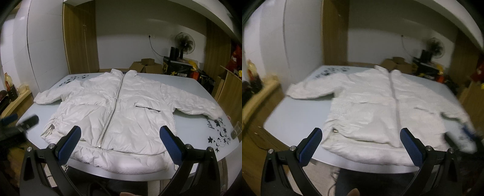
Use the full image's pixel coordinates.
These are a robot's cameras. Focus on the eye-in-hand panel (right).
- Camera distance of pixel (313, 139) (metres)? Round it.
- 0.09 m
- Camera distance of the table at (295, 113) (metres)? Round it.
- 0.39 m
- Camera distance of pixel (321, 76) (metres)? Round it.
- 0.70 m
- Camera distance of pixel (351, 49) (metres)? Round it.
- 1.82 m
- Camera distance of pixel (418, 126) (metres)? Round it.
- 0.33 m
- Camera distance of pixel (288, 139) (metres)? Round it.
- 0.28 m
